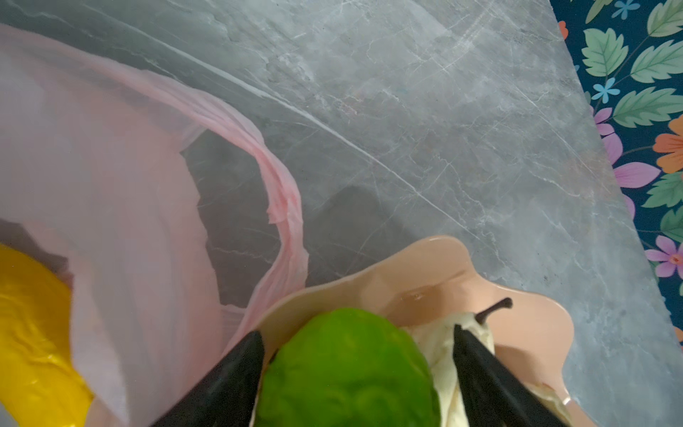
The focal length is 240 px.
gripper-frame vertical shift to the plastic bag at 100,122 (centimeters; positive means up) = 6.4
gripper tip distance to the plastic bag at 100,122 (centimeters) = 19.6
